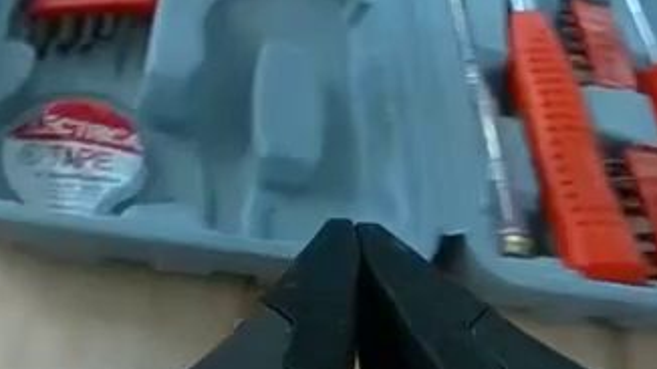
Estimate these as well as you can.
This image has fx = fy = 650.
Input: How far back from the lens is the round tape near (x=73, y=148)?
(A) 16.1 centimetres
(B) 32.1 centimetres
Output: (A)
Input: How far back from the lens is the point at (x=569, y=3)?
(A) 24.1 centimetres
(B) 16.6 centimetres
Output: (A)
Input: How far back from the lens is the point at (x=256, y=242)?
(A) 14.9 centimetres
(B) 26.9 centimetres
(C) 8.3 centimetres
Output: (A)
Input: How far back from the lens is the point at (x=263, y=9)?
(A) 11.7 centimetres
(B) 21.7 centimetres
(C) 6.3 centimetres
(D) 3.4 centimetres
Output: (B)
Input: How far back from the lens is the point at (x=422, y=230)?
(A) 17.7 centimetres
(B) 35.5 centimetres
Output: (A)
